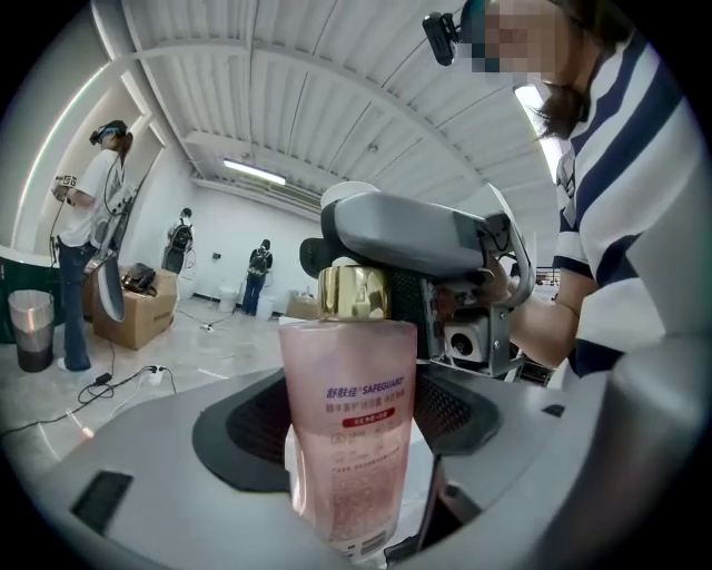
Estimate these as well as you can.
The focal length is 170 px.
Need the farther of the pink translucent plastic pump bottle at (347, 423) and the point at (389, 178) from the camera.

the point at (389, 178)

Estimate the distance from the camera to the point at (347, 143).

~1.88 m

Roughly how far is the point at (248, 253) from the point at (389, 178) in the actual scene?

~3.31 m

